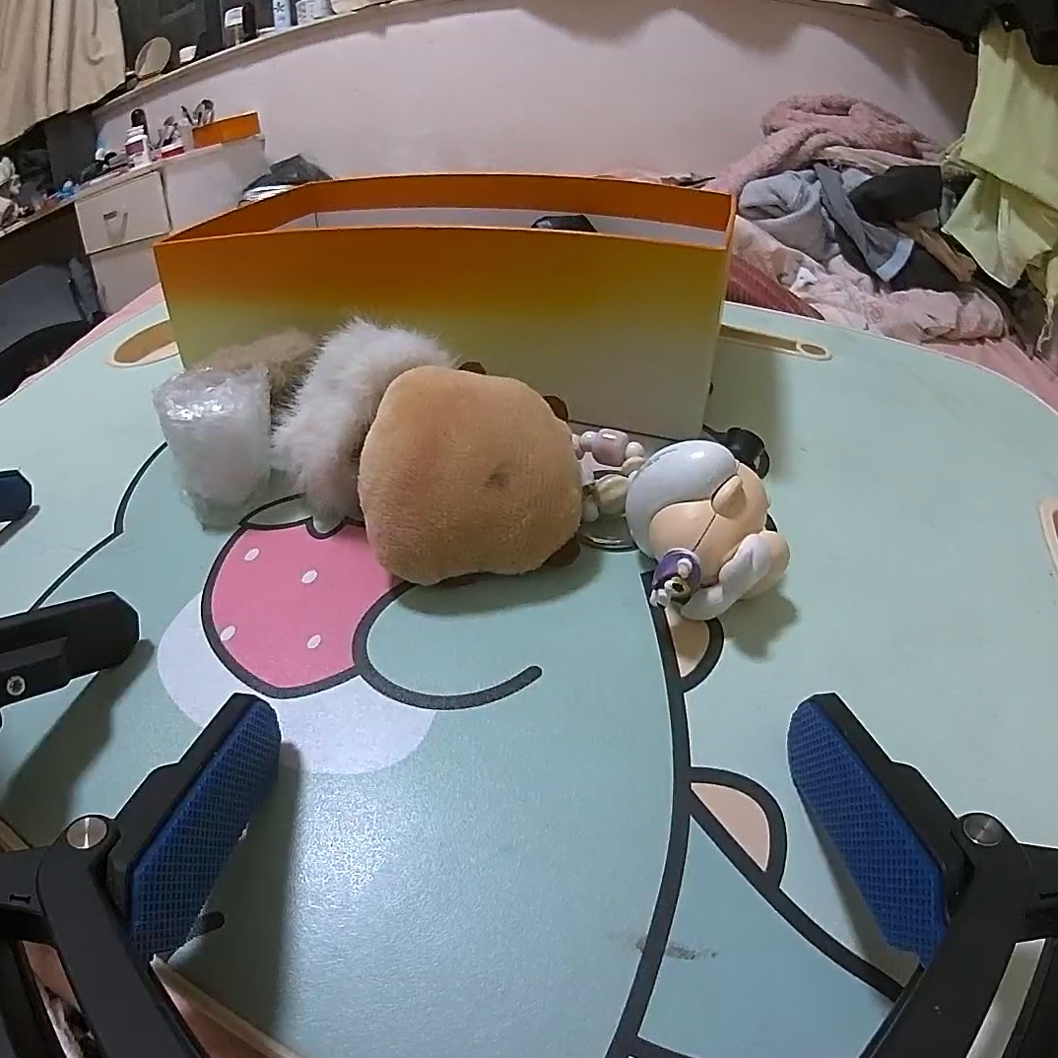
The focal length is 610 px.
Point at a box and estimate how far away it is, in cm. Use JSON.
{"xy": [608, 319], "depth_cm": 17.2}
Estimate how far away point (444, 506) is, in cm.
12.8
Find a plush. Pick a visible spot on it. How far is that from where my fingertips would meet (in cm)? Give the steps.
Where the fingertips would meet: pixel (538, 702), depth ≈ 12.9 cm
Plush: pixel (465, 461), depth ≈ 12.7 cm
Forward = object depth - fingertip depth = 12.7 - 12.9 = -0.2 cm
Right of the fingertips ≈ -1.5 cm
Down from the fingertips ≈ -5.2 cm
Distance = √(forward² + right² + down²) = √((-0.2)² + (-1.5)² + (-5.2)²) = 5.4 cm
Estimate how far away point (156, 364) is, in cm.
27.3
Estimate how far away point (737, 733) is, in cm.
11.4
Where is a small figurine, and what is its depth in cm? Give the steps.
Pixel: (694, 505)
Opposite edges: (667, 446), (733, 604)
Size in the image = √((733 - 667)² + (604 - 446)²) = 171 px
True size ≈ 3.7 cm
Depth = focal length × true size / size in the image = 610 × 3.7 / 171 = 13.2 cm
